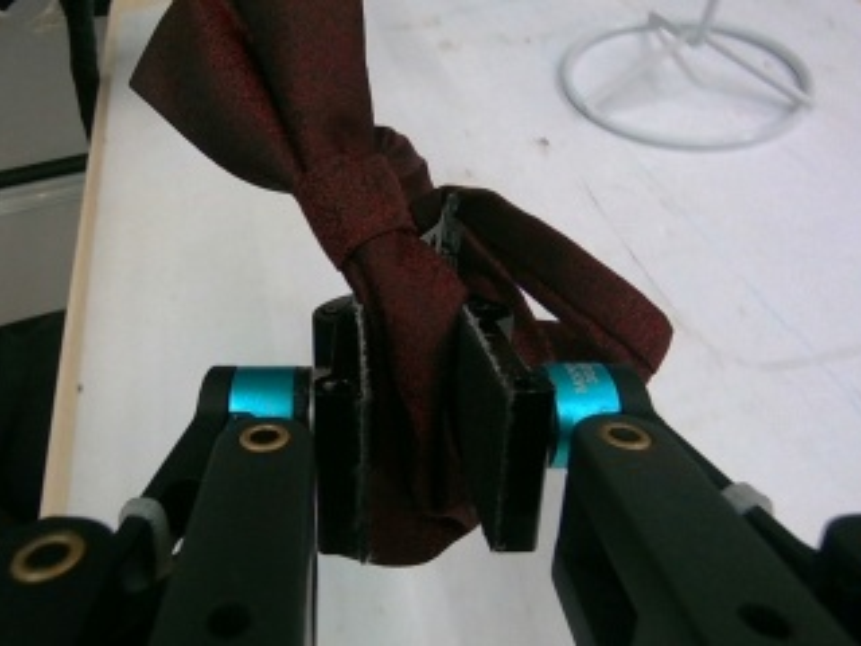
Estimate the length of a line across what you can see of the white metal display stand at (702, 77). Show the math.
Physical size ~ 13.8 cm
Edge pixels: (572, 102), (799, 59)
Apparent size = sqrt((799 - 572)**2 + (102 - 59)**2) = 231 px
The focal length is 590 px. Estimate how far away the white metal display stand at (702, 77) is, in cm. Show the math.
Distance = focal length * physical size / apparent size = 590 * 13.8 / 231 = 35.2 cm
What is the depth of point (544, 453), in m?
0.075
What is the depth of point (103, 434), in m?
0.248
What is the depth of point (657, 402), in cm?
22.6
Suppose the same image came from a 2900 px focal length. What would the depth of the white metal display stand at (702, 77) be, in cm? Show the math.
Distance = focal length * physical size / apparent size = 2900 * 13.8 / 231 = 173.2 cm
